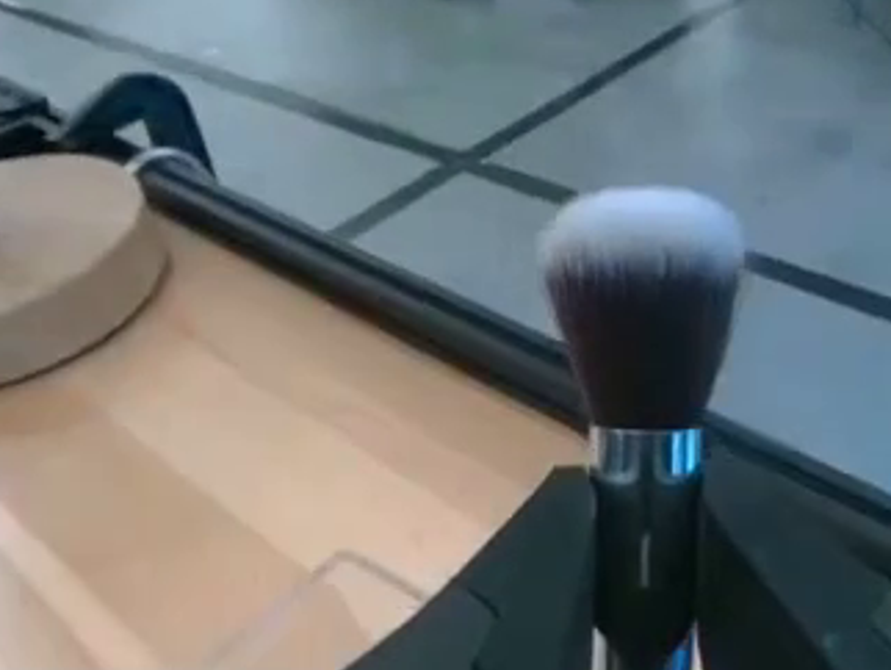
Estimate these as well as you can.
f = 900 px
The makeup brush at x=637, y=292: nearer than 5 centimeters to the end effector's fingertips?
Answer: yep
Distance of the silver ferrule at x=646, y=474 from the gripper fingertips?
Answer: 0.7 inches
